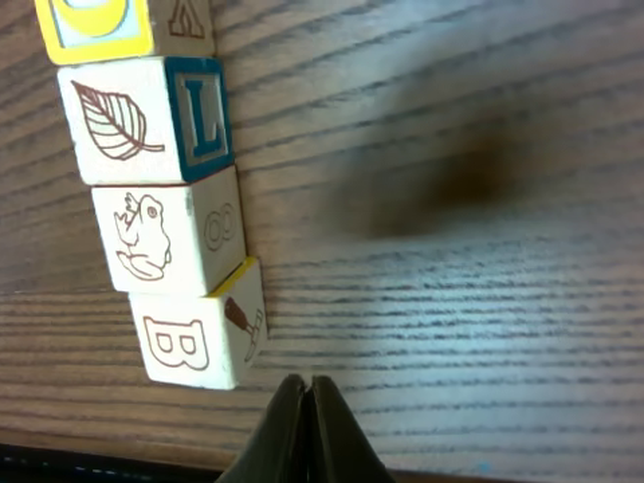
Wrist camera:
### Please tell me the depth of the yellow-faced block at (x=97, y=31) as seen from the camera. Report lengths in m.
0.097 m

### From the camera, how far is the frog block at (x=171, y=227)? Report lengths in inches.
4.4 in

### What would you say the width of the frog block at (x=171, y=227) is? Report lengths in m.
0.039 m

